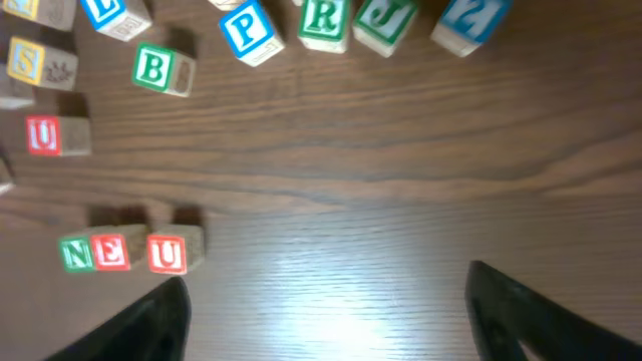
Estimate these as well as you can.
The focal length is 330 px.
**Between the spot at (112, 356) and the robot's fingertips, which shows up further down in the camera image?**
the spot at (112, 356)

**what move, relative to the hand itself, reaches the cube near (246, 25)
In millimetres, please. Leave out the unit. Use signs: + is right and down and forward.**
(-49, -74, +169)

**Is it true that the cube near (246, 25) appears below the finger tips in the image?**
no

